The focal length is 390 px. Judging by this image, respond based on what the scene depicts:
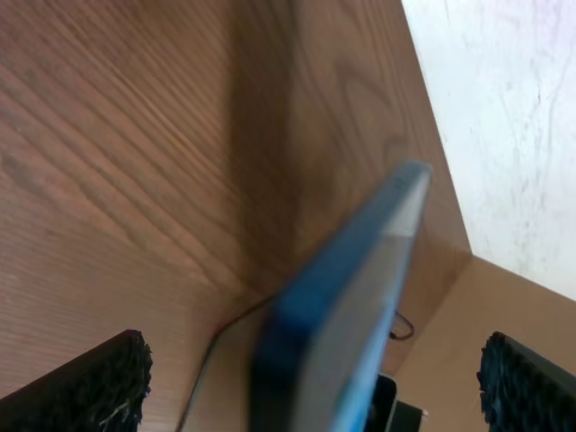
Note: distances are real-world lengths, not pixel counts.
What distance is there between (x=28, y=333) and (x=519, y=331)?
84.7cm

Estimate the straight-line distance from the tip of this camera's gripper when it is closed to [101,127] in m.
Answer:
0.232

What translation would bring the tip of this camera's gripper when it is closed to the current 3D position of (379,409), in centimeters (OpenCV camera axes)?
(4.6, 7.7, 12.2)

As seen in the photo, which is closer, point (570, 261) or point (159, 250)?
point (159, 250)

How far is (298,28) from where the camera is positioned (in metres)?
0.332

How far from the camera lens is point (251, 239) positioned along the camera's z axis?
0.400 meters

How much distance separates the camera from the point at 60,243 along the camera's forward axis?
0.911 feet

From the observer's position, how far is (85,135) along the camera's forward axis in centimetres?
26.0

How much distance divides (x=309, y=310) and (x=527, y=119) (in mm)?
485

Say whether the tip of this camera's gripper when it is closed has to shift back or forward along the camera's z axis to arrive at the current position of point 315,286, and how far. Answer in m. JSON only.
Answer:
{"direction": "back", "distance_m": 0.038}

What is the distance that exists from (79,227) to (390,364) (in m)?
0.732

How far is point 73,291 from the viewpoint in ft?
0.976

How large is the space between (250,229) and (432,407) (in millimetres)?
666

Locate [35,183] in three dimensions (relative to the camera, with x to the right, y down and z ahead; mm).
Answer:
(-156, -20, 253)

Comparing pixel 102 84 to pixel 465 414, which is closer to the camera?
pixel 102 84

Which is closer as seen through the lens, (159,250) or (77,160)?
(77,160)

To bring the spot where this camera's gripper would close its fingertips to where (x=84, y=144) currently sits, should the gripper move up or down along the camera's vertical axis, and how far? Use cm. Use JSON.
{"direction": "up", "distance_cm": 8.0}

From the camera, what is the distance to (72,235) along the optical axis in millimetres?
281

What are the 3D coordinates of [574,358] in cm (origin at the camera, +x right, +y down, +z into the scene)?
(55.6, 27.7, 70.8)

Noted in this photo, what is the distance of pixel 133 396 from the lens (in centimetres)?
9.1

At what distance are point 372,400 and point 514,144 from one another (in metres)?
0.414

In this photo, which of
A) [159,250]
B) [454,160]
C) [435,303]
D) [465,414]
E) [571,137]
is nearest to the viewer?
[159,250]

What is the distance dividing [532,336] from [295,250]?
2.036 ft

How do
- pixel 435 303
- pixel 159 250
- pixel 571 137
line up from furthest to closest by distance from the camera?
1. pixel 435 303
2. pixel 571 137
3. pixel 159 250

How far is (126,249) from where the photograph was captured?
312 millimetres

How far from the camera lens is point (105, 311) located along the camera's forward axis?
0.322m

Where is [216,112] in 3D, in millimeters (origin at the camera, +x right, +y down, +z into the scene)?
(-56, -82, 314)
